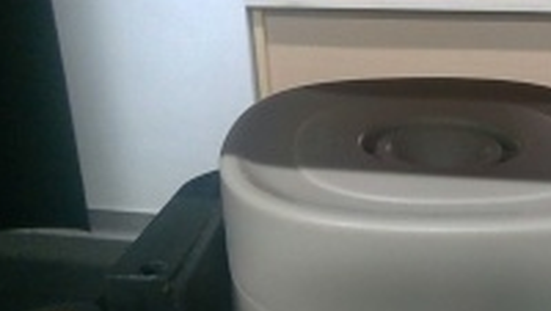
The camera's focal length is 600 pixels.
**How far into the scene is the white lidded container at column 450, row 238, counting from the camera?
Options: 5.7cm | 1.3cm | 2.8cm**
5.7cm

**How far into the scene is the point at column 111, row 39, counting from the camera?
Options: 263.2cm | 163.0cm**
163.0cm

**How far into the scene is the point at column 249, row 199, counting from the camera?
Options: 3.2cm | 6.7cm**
6.7cm

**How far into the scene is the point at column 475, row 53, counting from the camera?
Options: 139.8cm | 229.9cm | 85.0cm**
139.8cm

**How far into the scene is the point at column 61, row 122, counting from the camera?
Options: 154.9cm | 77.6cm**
154.9cm

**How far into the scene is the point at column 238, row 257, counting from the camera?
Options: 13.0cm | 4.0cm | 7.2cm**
7.2cm

